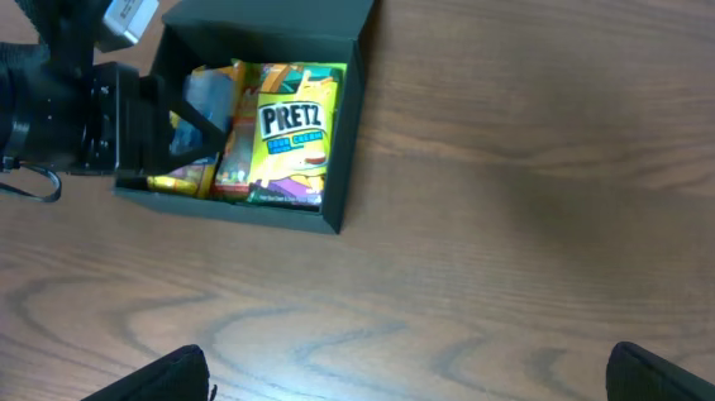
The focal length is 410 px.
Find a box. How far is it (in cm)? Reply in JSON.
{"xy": [251, 30], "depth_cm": 40.4}
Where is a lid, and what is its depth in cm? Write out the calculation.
Location: (324, 20)
Edges: (163, 19), (366, 19)
Size in the image = 366 − 163 = 203 px
Actual size ≈ 20.3 cm
Distance from the camera = focal length × actual size / size in the image = 410 × 20.3 / 203 = 41.0 cm
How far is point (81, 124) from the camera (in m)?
0.248
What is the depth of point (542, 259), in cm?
42.3
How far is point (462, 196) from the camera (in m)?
0.441
